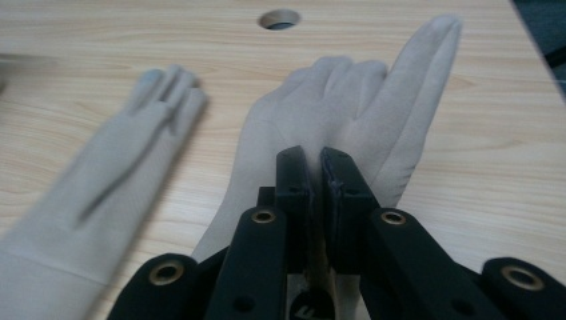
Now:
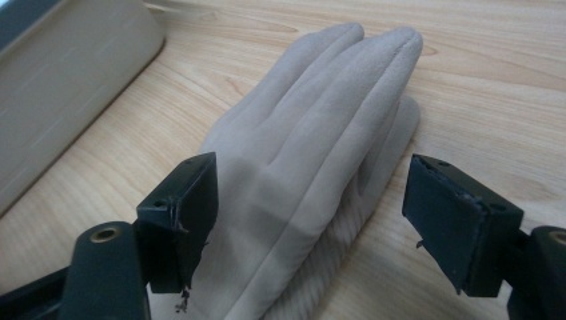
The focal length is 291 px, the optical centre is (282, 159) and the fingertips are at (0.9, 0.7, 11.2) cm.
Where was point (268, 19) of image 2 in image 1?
[105, 62]
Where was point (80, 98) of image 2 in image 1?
out of view
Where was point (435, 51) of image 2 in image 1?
[214, 70]
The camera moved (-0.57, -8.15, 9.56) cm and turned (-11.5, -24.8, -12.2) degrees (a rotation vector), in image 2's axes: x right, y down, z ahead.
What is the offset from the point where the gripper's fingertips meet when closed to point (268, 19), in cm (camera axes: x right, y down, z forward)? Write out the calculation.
In image 1: (105, 62)
Lens distortion: small
With the camera's turn undone = (105, 62) rotated by (11.5, 24.8, 12.2) degrees = (268, -12)
Shift in y = -12 - 19 = -31 px
Pixels from centre = -12 - 159 = -171 px
Depth = (focal length × move down - pixels from centre × move ahead) / shift = (291 × (-8.15) - (-171) × 9.56) / (-31) = (-2371.65 - (-1634.76)) / (-31) = -736.89 / (-31) = 23.8 cm
Right of the camera = (x - centre x) × depth / focal length = (268 - 282) × 23.8 / 291 = -1.1 cm
Down from the camera = (y - centre y) × depth / focal length = (19 - 159) × 23.8 / 291 = -11.5 cm
From the fingertips = (right, down, depth) - fingertips = (-1.1, -11.5, 23.8) - (0.9, 0.7, 11.2) = (-2.0, -12.2, 12.6) cm
Would the fingertips close on that exact spot? no
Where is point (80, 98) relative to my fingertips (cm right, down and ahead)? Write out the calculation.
In image 1: out of view, so can't triangulate
Estimated depth ≈ 22.4 cm
Right of the camera ≈ -15.7 cm
Down from the camera ≈ -4.8 cm
From the fingertips = (right, down, depth) - fingertips = (-15.7, -4.8, 22.4) - (0.9, 0.7, 11.2) = (-16.6, -5.5, 11.2) cm
Would the fingertips close on that exact spot? no
